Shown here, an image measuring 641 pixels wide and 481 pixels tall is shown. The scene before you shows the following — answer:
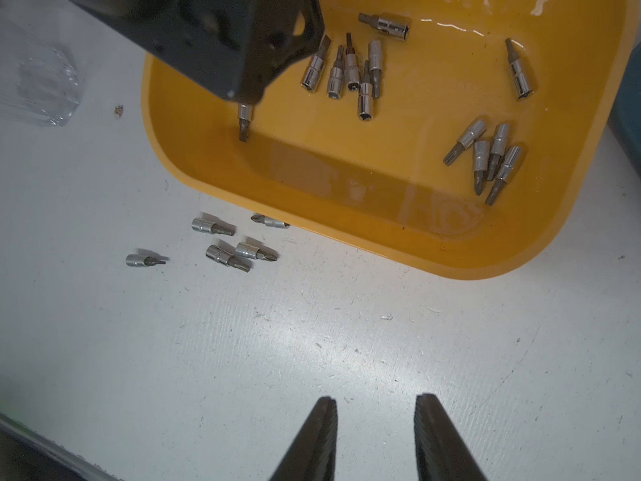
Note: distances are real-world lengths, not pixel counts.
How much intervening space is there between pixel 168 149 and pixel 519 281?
9.89 inches

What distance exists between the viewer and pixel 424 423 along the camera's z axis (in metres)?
0.076

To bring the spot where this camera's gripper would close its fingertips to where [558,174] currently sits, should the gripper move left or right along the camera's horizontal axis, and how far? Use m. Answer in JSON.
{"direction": "right", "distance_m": 0.110}

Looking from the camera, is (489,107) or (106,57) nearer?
(489,107)

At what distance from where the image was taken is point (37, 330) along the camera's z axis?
11.53 inches

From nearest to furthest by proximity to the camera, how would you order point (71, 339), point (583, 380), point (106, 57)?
point (583, 380)
point (106, 57)
point (71, 339)

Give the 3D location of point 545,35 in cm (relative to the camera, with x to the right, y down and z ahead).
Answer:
(14.2, -12.0, 15.7)

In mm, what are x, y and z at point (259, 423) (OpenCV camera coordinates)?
(-52, 149, 238)

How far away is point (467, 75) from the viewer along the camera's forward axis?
18.1 centimetres

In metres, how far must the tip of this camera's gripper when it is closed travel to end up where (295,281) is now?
0.138

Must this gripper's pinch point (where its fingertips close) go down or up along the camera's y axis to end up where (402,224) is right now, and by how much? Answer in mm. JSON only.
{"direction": "up", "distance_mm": 64}

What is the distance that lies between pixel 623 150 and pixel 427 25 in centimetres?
15.4

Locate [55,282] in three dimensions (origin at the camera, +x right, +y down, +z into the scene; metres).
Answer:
(-0.247, 0.037, 0.281)

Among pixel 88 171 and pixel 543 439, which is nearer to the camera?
pixel 543 439

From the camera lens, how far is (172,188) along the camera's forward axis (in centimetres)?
24.6

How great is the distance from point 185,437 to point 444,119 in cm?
33.7

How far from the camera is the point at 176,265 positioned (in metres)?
0.252

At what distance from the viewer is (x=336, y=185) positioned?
0.687 ft

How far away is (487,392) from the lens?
188 mm

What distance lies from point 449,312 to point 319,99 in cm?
18.1

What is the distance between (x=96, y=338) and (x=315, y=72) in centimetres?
29.9

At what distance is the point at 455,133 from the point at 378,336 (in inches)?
6.02

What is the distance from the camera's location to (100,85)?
0.835ft

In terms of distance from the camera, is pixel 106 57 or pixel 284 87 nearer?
pixel 284 87

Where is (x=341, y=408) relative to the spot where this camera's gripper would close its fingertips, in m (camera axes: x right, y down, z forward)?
(0.003, 0.076, 0.126)

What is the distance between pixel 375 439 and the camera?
21.1cm

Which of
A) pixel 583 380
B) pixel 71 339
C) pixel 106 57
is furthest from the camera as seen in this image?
pixel 71 339
